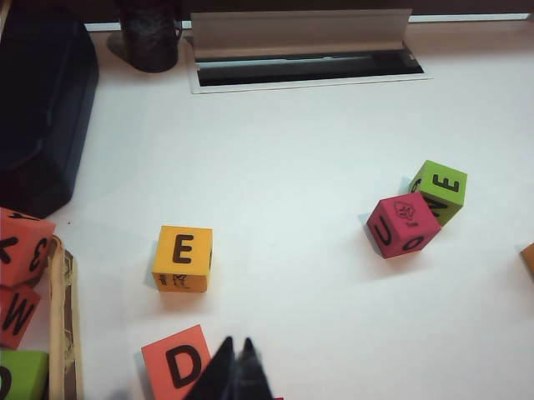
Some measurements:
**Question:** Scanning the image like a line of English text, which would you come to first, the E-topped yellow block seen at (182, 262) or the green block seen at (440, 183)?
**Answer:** the E-topped yellow block

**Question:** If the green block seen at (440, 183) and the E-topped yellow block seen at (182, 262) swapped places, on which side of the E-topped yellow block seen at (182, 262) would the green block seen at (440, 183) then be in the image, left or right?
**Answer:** left

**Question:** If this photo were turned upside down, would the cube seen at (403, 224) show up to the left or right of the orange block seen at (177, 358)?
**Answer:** left

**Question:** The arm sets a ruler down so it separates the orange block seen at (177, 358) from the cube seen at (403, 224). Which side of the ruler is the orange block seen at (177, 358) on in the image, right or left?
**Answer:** left

